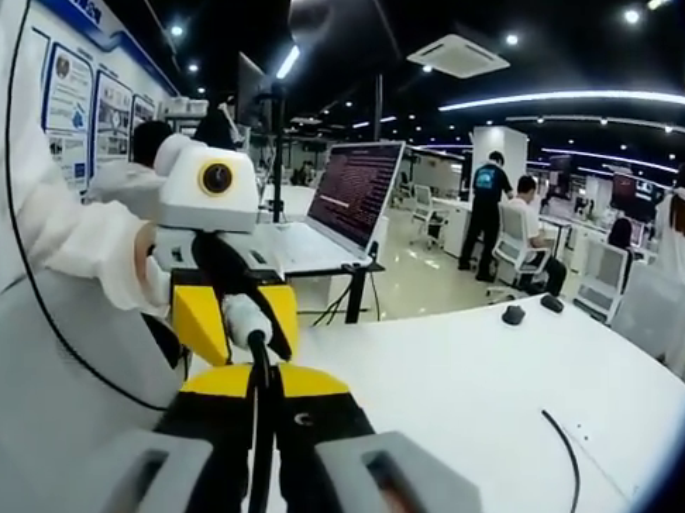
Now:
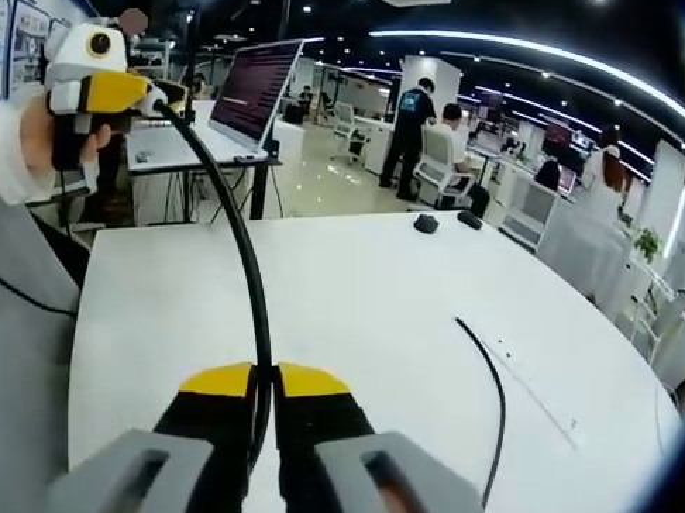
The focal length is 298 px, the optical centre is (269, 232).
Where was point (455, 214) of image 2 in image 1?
[539, 300]
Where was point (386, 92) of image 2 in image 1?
[458, 167]
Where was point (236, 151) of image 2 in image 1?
[342, 258]
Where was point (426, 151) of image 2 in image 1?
[503, 229]
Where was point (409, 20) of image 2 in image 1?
[474, 90]
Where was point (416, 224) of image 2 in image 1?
[504, 317]
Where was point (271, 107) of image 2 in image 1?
[376, 214]
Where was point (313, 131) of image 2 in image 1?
[391, 215]
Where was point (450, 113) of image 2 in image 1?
[523, 186]
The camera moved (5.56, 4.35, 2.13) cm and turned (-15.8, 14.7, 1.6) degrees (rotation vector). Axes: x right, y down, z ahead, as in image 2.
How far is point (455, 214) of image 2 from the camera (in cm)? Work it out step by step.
Same point in image 1: (539, 300)
Lens distortion: too large to triangulate
Depth by eye ≈ 88.5 cm
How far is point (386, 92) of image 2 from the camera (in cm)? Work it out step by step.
Same point in image 1: (458, 167)
Lens distortion: too large to triangulate
Depth by eye ≈ 509.9 cm
